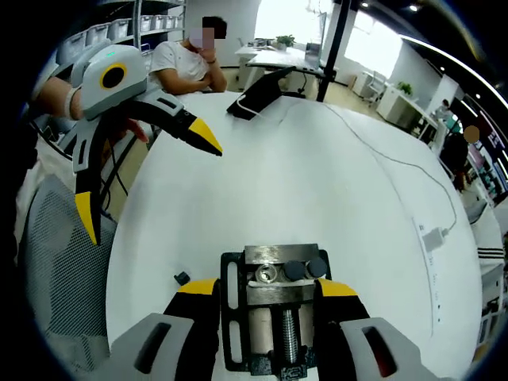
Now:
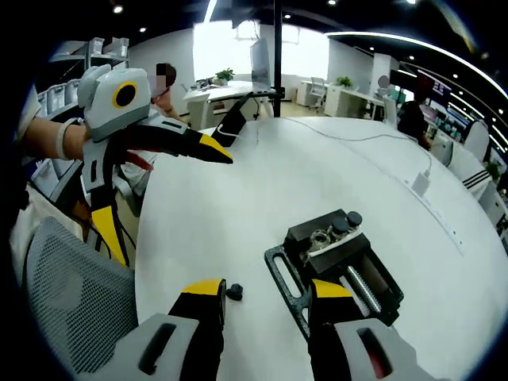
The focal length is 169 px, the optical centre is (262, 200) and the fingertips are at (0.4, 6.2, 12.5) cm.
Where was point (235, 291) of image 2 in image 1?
[182, 280]
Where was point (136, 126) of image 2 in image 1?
[131, 102]
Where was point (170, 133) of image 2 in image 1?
[162, 113]
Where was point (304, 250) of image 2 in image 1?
[253, 272]
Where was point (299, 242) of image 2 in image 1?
[247, 265]
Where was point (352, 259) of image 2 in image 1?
[292, 306]
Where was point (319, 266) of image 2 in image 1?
[255, 297]
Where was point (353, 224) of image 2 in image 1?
[311, 273]
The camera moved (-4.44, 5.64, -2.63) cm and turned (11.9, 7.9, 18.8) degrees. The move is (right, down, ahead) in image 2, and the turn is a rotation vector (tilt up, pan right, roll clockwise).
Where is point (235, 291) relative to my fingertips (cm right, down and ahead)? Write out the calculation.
Match in image 1: (182, 280)
Lens distortion: too large to triangulate
Depth by eye: about 15.5 cm
Right of the camera: about -2.7 cm
Down from the camera: about 9.3 cm
From the fingertips = (right, down, depth) - fingertips = (-2.7, 9.3, 15.5) - (0.4, 6.2, 12.5) = (-3.1, 3.1, 3.0) cm
Would closing now pinch that exact spot? no
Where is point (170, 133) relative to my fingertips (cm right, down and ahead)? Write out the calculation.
Match in image 1: (162, 113)
Lens distortion: significant, but it mostly cancels in the depth
Without the rotation = (162, 113) rotated by (-11.9, -7.9, -18.8) degrees = (117, 187)
Shift in y = 187 - 133 = 54 px
Pixels from centre = 187 - 200 = -13 px
Depth = (focal length * move down - pixels from centre * move ahead) / shift = (169 * 5.64 - (-13) * (-2.63)) / 54 = (953.16 - 34.19) / 54 = 918.97 / 54 = 17.0 cm
Right of the camera: about -11.2 cm
Down from the camera: about -8.1 cm
From the fingertips = (right, down, depth) - fingertips = (-11.2, -8.1, 17.0) - (0.4, 6.2, 12.5) = (-11.6, -14.3, 4.5) cm
Would closing now pinch that exact spot? no
